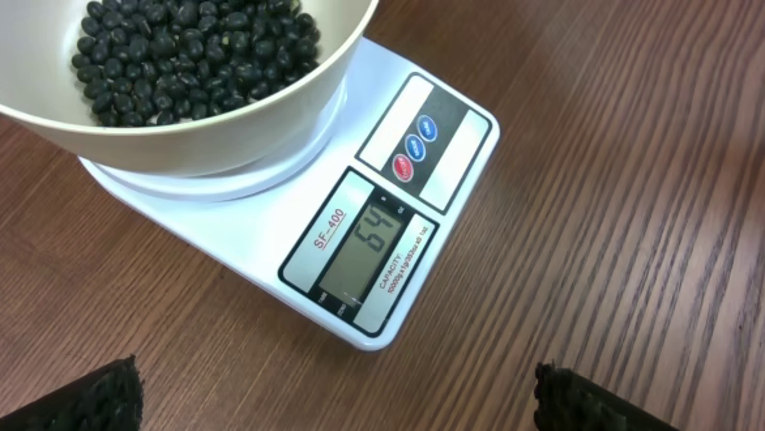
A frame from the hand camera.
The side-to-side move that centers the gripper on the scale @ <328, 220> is 0.9 cm to the left.
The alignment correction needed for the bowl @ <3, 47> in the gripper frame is 13.7 cm to the left and 6.6 cm up.
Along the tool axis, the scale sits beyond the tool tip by 11.9 cm.
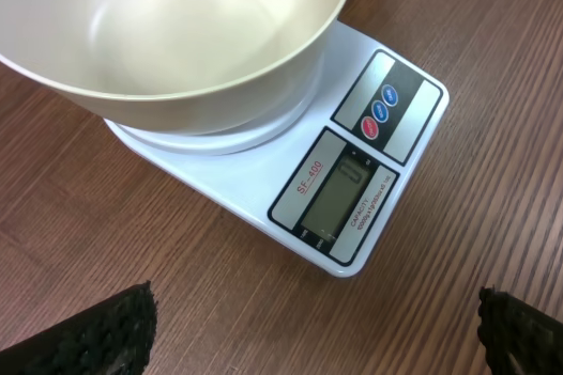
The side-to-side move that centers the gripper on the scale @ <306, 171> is 1.1 cm to the left.
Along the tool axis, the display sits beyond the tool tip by 11.5 cm.
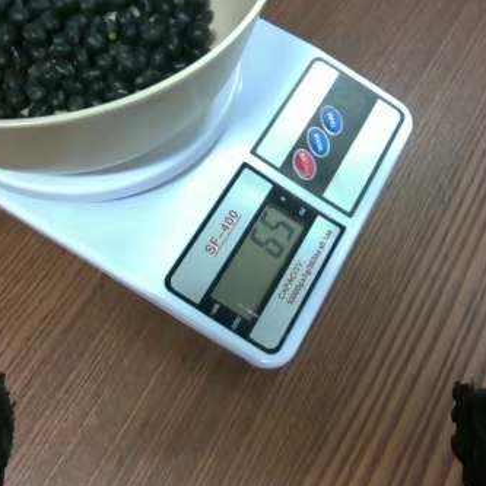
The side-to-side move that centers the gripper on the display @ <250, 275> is 0.3 cm to the right.
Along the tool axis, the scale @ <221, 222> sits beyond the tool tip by 12.0 cm.
